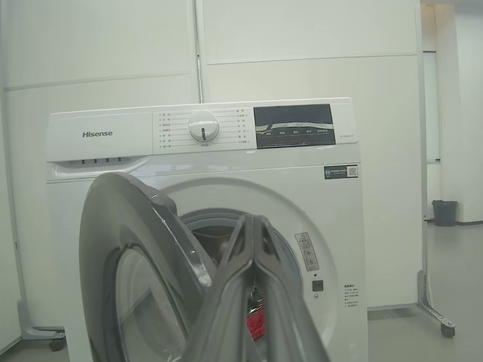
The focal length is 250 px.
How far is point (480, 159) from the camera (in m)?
2.38
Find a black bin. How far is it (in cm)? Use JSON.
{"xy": [445, 207], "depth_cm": 247.8}
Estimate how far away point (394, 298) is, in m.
1.07
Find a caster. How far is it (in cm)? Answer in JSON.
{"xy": [447, 330], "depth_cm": 93.7}
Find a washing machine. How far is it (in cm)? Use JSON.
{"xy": [255, 157], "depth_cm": 42.6}
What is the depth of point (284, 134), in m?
0.43
